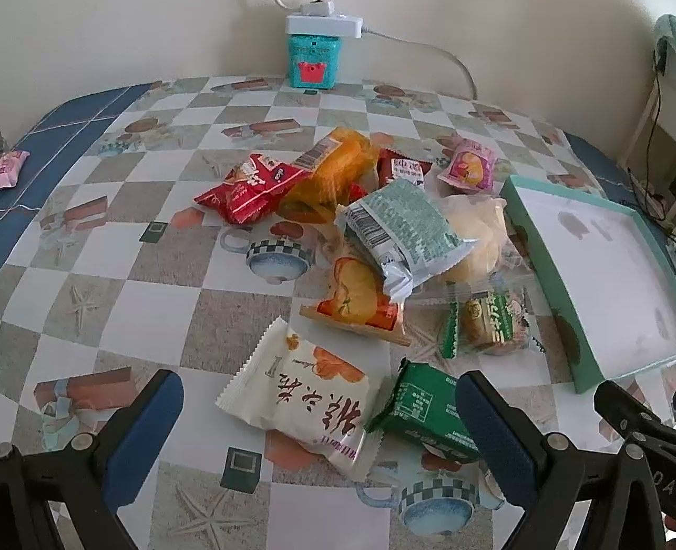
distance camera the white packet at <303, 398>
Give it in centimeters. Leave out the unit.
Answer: 16.4
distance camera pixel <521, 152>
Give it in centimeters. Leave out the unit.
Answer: 42.0
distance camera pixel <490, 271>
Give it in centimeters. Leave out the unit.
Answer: 21.1
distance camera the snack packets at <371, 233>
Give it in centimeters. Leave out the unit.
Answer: 19.2
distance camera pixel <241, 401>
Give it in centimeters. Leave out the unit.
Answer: 16.0
